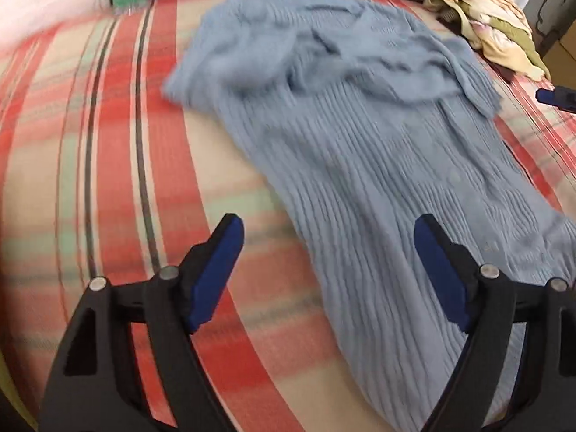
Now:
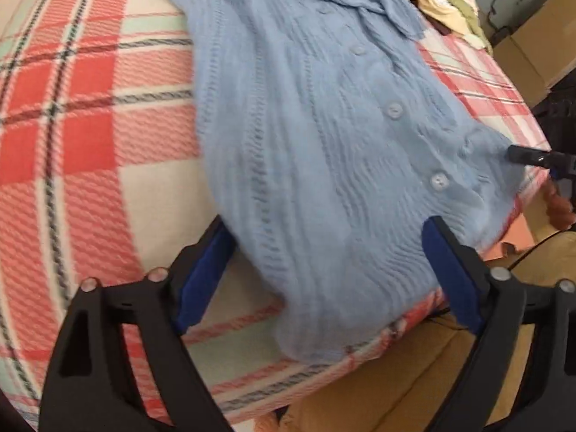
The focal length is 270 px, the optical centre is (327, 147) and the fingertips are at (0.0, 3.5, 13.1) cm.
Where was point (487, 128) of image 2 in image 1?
[563, 220]
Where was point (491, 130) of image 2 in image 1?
[567, 221]
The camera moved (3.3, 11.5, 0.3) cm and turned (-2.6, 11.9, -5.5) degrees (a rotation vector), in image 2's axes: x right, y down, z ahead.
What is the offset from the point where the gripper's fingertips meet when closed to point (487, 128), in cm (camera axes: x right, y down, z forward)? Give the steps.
In image 1: (563, 220)
Lens distortion: too large to triangulate
Depth ≈ 25.4 cm
Right of the camera ≈ 17.2 cm
Down from the camera ≈ -2.0 cm
Offset = (right, down, depth) − fingertips = (17.2, -2.0, 25.4) − (0.0, 3.5, 13.1) = (17.2, -5.5, 12.3) cm
If I closed now, would that point be between the fingertips? no
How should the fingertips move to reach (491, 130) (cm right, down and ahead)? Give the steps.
In image 1: (567, 221)
Lens distortion: too large to triangulate
Depth ≈ 25.4 cm
Right of the camera ≈ 17.8 cm
Down from the camera ≈ -1.9 cm
Offset = (right, down, depth) − fingertips = (17.8, -1.9, 25.4) − (0.0, 3.5, 13.1) = (17.8, -5.4, 12.3) cm
If I closed now, would that point be between the fingertips? no
